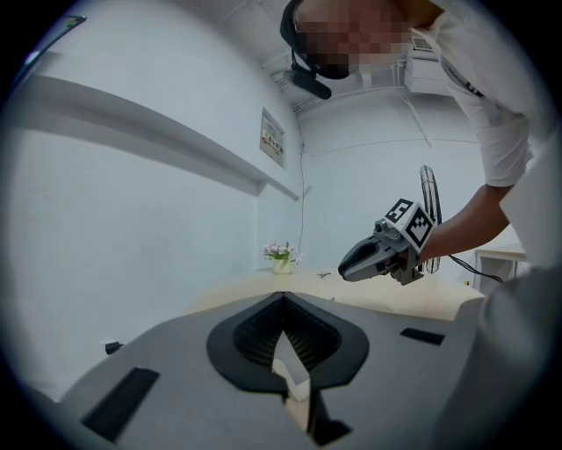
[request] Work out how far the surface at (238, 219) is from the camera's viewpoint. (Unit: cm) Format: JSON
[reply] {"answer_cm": 103.9}
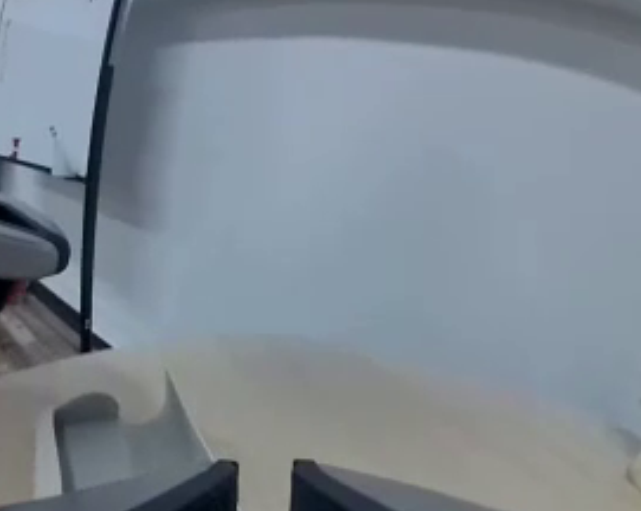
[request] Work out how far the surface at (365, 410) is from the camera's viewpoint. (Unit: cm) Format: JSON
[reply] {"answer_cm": 34.8}
